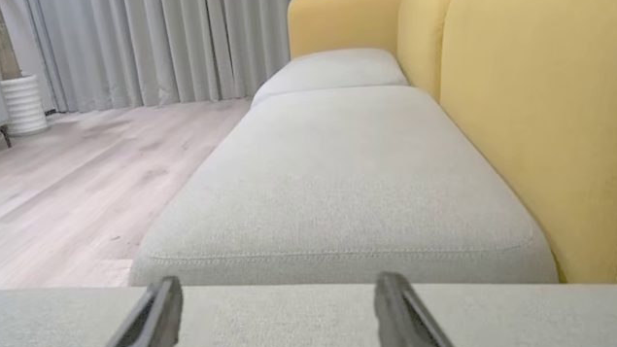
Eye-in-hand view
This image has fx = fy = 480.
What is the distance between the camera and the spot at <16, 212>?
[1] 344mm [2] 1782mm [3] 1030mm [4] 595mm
[2] 1782mm
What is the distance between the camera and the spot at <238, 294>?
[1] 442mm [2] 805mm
[1] 442mm
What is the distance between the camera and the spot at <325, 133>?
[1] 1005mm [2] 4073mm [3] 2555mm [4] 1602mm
[1] 1005mm
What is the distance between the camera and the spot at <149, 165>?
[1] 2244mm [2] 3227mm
[1] 2244mm
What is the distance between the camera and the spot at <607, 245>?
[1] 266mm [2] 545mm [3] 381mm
[2] 545mm
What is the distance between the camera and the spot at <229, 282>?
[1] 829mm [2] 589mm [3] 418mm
[2] 589mm
